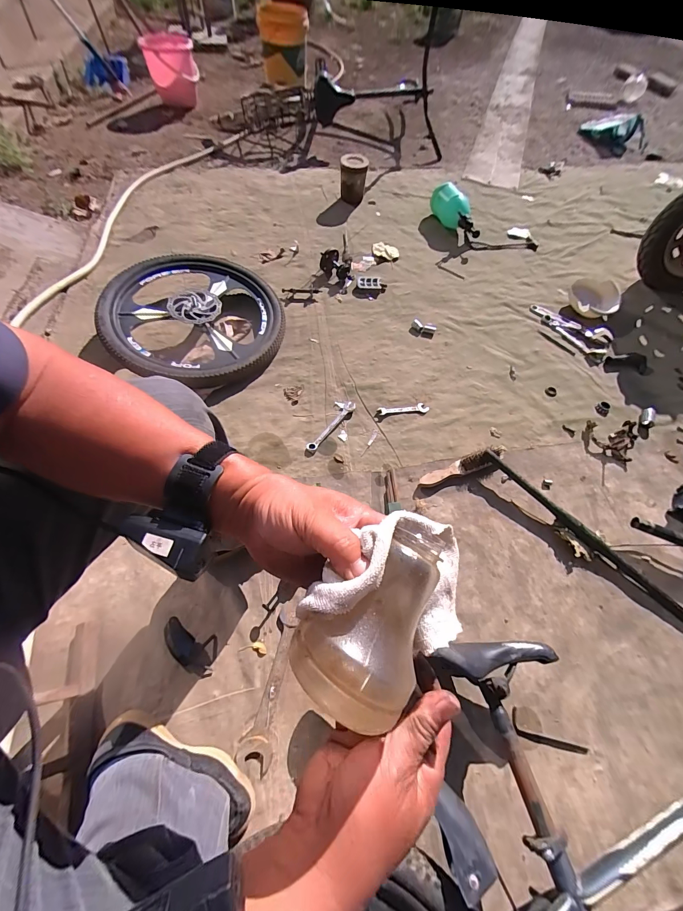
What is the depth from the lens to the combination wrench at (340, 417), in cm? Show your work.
Opposite edges: (348, 401), (313, 454)
Real span parallel to the image plane ≈ 18.2 cm
Apparent span = √((348 - 313)² + (454 - 401)²) = 64 px
Focal length ≈ 330 px
Depth = focal length × real span / apparent span = 330 × 18.2 / 64 = 93.8 cm
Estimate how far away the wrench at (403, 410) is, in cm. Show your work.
Opposite edges: (376, 411), (429, 408)
Real span parallel to the image plane ≈ 15.9 cm
Apparent span = √((429 - 376)² + (411 - 408)²) = 53 px
Depth = focal length × real span / apparent span = 330 × 15.9 / 53 = 99.0 cm
